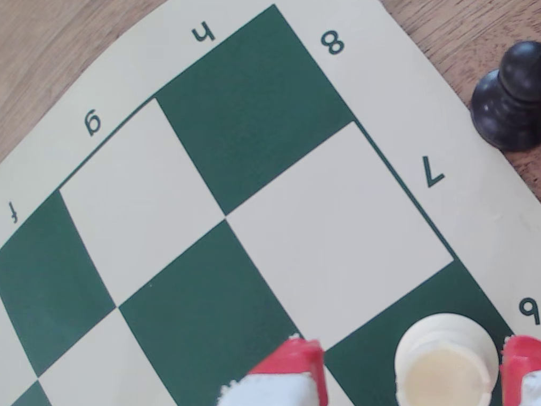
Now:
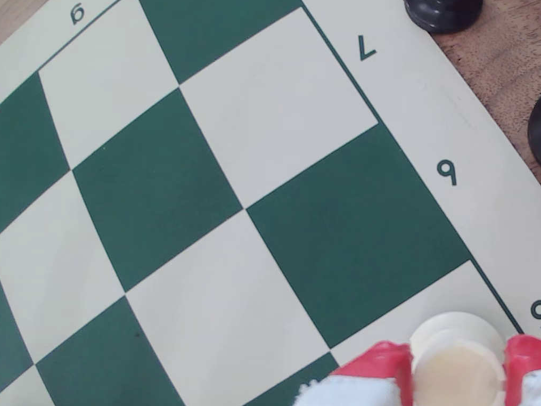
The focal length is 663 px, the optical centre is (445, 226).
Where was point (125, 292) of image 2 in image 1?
out of view
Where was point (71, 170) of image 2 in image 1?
[117, 308]
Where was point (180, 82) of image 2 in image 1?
[226, 214]
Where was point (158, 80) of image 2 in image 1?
[200, 210]
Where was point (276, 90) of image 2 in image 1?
[337, 224]
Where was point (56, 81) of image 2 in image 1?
[83, 205]
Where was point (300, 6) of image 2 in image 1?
[351, 120]
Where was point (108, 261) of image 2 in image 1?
[174, 405]
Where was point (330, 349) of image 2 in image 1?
out of view
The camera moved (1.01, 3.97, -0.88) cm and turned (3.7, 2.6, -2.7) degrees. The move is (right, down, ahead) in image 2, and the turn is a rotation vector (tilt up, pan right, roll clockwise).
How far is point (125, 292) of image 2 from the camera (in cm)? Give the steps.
In image 1: out of view, so can't triangulate
Depth ≈ 14.1 cm
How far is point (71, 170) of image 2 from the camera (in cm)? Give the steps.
In image 1: (117, 308)
Lens distortion: too large to triangulate
Depth ≈ 14.5 cm
